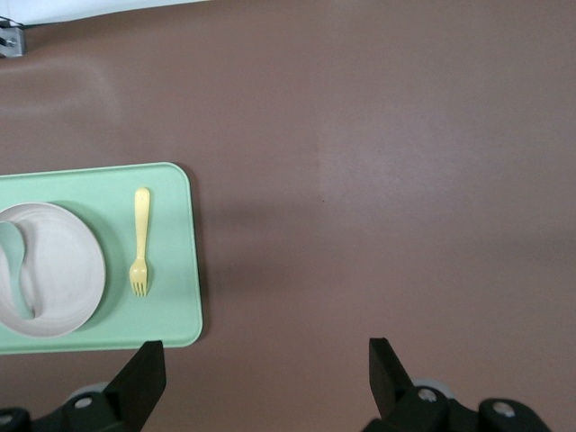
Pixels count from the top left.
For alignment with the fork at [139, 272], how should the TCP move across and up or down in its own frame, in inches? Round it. left by 8 in, then down by 2 in
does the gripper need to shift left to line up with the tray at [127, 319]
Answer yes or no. yes
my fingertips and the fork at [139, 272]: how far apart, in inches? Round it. 16 in
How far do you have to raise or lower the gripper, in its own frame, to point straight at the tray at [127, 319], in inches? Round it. down by 5 in
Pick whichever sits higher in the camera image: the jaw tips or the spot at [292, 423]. the jaw tips
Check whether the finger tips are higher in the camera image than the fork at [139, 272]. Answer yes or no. no
